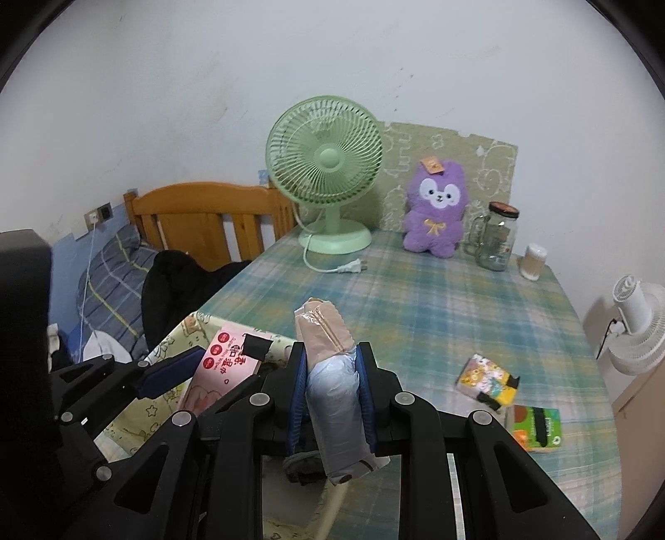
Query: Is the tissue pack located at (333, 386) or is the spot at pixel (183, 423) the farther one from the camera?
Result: The tissue pack located at (333, 386).
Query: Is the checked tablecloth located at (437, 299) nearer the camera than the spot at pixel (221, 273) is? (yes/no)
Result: Yes.
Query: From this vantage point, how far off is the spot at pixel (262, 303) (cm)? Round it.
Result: 41 cm.
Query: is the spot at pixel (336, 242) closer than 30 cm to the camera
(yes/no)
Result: No.
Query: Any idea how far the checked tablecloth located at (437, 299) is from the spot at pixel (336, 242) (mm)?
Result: 250 mm.
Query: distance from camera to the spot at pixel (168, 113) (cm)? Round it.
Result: 64 cm.
